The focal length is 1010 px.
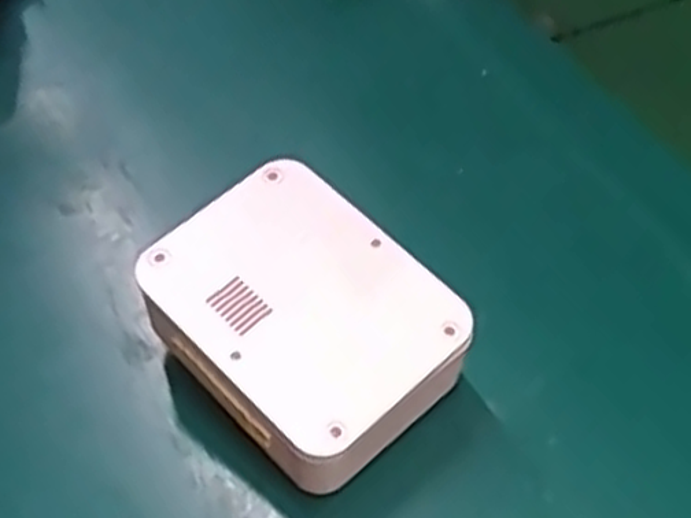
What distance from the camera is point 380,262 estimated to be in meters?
0.444

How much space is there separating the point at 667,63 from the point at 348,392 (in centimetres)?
35.2

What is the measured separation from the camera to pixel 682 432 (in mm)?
446

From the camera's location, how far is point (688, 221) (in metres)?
0.524

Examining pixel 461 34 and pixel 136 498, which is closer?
pixel 136 498

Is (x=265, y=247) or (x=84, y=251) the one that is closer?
(x=265, y=247)

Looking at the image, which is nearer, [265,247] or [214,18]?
[265,247]

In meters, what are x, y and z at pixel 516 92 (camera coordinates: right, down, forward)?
(0.100, -0.098, 0.590)

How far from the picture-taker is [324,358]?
41.7 centimetres

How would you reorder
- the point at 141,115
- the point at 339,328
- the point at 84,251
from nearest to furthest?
1. the point at 339,328
2. the point at 84,251
3. the point at 141,115

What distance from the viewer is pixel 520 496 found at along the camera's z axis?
435 millimetres

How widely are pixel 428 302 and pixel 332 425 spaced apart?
0.226ft

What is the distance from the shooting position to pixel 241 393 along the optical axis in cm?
41.5

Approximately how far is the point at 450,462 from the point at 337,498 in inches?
2.06

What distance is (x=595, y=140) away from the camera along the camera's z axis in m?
0.569

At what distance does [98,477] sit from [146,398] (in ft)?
0.138

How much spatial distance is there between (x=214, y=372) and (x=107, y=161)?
21.6cm

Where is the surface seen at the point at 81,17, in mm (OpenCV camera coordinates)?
(-174, -159, 655)

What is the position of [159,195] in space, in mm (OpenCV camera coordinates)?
(-105, -36, 568)

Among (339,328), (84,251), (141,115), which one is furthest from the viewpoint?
(141,115)

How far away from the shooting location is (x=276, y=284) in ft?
1.425

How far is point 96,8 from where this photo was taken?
653 millimetres

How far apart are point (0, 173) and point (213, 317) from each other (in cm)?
23.8
